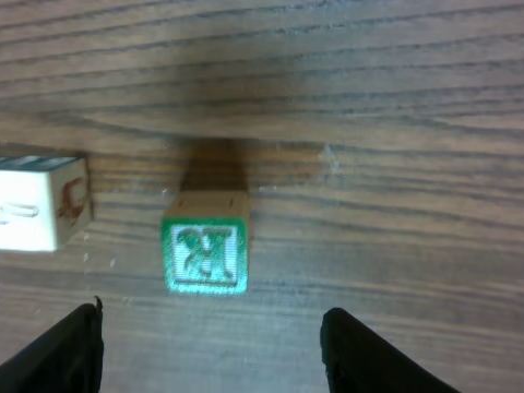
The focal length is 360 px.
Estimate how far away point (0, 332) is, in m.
0.183
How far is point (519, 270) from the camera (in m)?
0.145
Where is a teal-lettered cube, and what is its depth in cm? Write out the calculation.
Pixel: (205, 218)
Opposite edges: (163, 242), (247, 242)
Size in the image = 247 - 163 = 84 px
Real size ≈ 2.9 cm
Distance from the camera = focal length * real size / size in the image = 360 * 2.9 / 84 = 12.4 cm
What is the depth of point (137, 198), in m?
0.153
